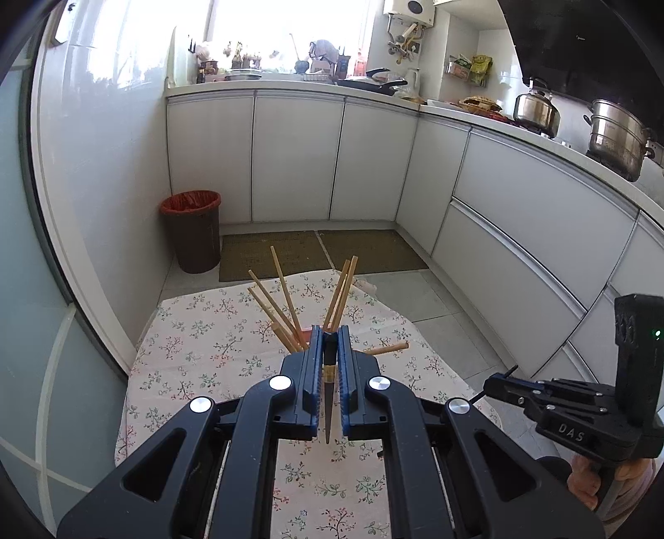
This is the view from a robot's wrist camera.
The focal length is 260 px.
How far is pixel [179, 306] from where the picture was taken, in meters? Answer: approximately 0.514 meters
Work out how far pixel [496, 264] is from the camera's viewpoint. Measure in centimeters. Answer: approximately 79.9 centimeters
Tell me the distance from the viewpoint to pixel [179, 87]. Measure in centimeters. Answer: approximately 71.6 centimeters
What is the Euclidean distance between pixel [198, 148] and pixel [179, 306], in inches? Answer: approximately 31.1 inches
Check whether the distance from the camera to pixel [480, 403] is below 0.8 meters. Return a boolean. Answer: true
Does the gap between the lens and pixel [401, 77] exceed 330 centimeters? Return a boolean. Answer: false
